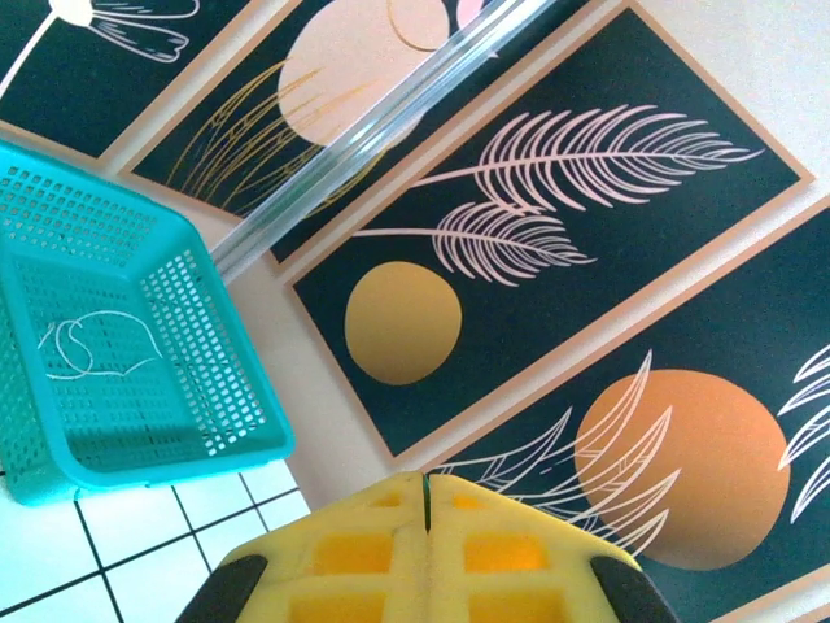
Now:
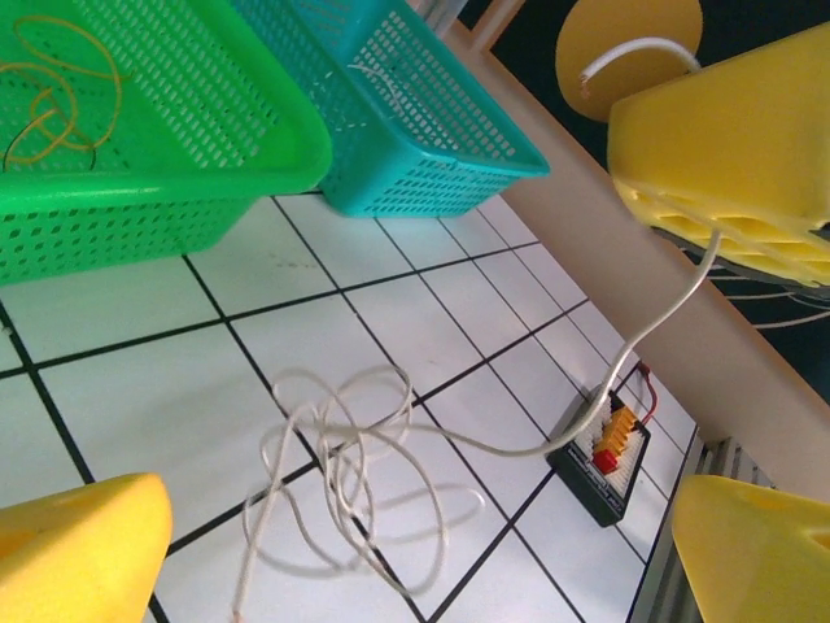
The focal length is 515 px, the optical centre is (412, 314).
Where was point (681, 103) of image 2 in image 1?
moved
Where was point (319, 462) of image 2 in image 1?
out of view
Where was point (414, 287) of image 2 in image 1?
[85, 597]
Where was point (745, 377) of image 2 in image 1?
out of view
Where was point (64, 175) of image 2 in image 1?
out of view
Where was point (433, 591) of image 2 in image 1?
out of view
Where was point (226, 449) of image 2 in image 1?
out of view
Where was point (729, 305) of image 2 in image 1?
hidden
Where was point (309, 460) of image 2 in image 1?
out of view
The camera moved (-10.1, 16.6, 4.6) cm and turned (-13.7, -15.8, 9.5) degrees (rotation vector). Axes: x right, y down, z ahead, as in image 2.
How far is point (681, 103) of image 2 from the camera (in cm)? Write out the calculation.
Same point in image 1: it moved, so can't triangulate
Depth by eye: about 9.0 cm
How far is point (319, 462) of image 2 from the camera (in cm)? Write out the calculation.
Same point in image 1: out of view, so can't triangulate
Depth by eye: about 28.1 cm
